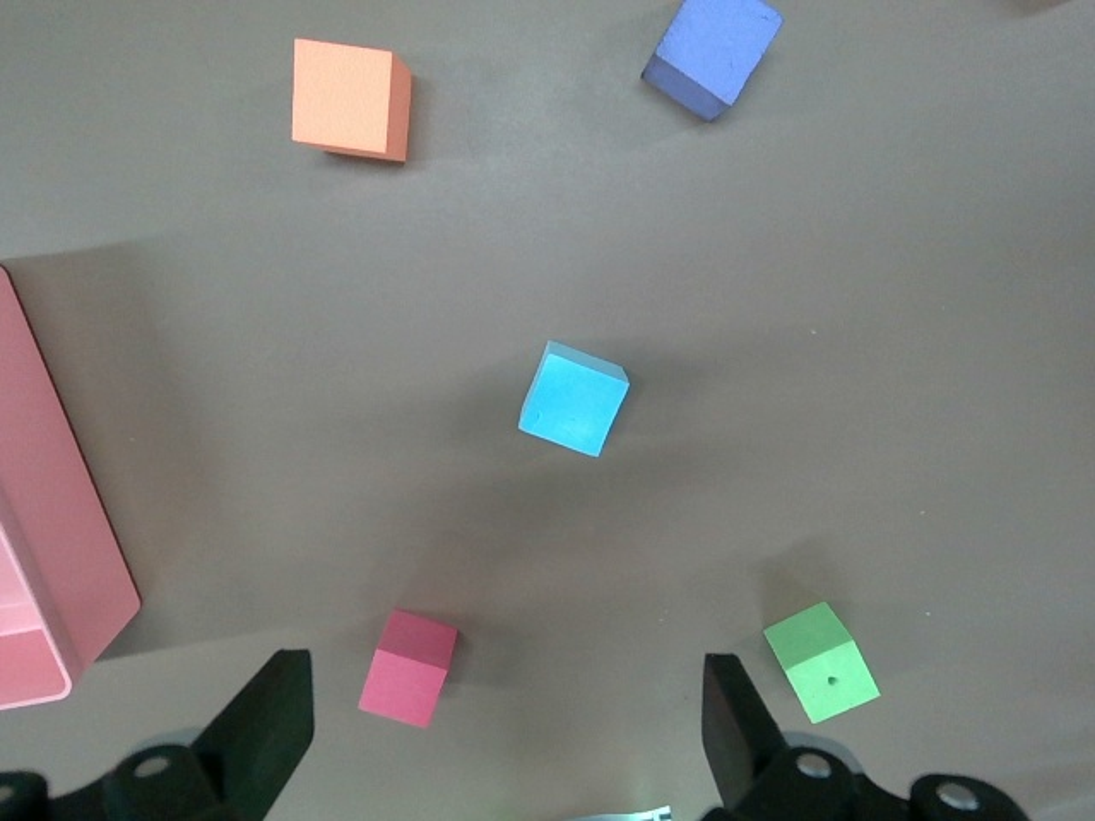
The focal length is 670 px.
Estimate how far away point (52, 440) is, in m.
0.50
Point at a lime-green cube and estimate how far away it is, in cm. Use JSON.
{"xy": [815, 649], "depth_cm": 53.5}
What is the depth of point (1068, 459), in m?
0.54
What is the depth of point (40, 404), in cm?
49.8
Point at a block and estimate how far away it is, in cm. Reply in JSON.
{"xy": [351, 89], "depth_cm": 40.9}
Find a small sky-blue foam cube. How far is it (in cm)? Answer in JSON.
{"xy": [575, 394], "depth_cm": 46.4}
